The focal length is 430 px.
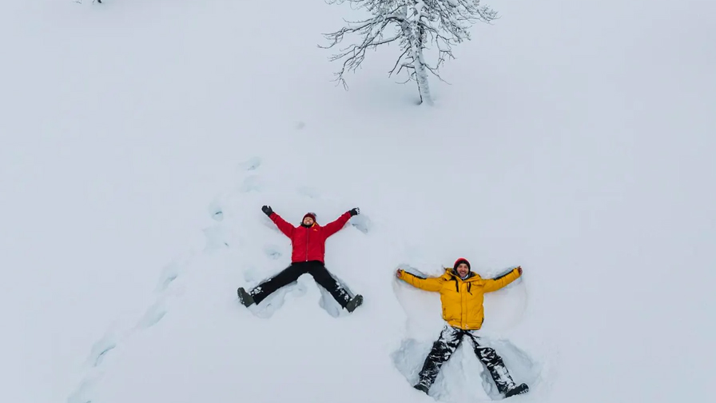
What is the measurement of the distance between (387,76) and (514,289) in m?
6.88

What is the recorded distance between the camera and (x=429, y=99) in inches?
410

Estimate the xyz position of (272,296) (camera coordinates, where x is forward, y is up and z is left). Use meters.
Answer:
(6.79, -1.48, 1.35)

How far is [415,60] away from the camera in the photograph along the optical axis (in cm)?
967

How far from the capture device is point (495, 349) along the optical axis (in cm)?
635

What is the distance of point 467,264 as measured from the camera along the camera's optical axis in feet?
21.7

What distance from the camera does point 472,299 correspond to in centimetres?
648

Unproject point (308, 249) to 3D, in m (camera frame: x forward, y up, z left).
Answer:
(7.04, -0.77, 0.80)

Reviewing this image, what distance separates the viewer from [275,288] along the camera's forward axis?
6733 millimetres

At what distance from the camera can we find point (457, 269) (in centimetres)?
667

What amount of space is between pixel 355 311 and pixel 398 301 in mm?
697

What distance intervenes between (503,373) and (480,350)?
395 mm

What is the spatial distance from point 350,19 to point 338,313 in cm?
1120

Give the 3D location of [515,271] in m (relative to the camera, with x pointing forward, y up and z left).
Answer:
(6.87, -1.10, -2.46)

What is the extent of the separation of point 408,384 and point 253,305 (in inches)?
100

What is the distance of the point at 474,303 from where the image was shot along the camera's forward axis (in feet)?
21.2

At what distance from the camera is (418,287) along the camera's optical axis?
679 centimetres

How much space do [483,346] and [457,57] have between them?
8.60m
